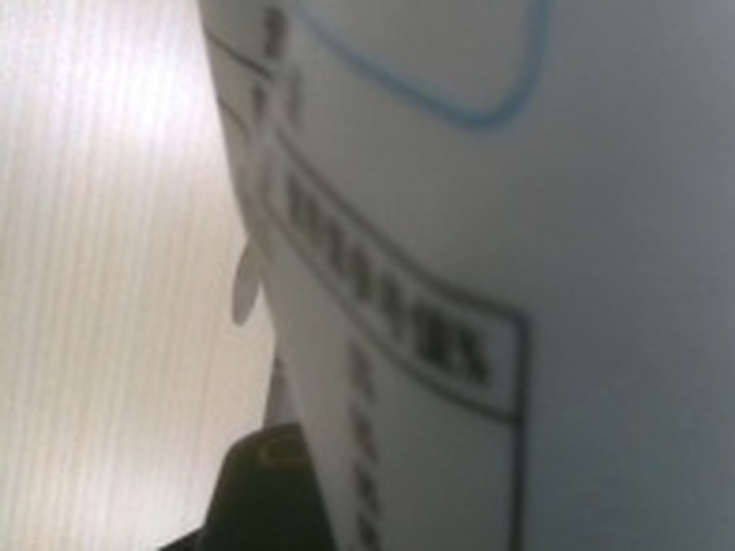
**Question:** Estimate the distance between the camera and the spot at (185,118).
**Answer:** Roughly 0.336 m from the viewpoint.

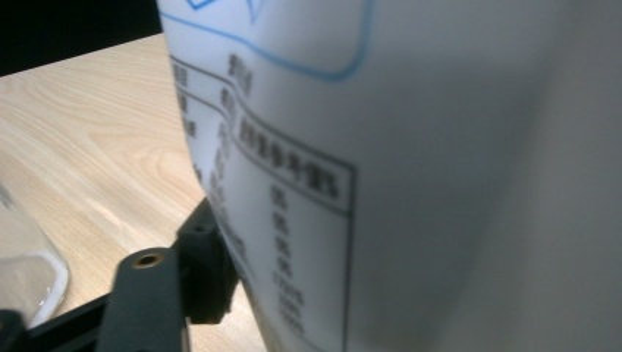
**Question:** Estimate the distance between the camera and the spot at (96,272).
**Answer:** Roughly 0.165 m from the viewpoint.

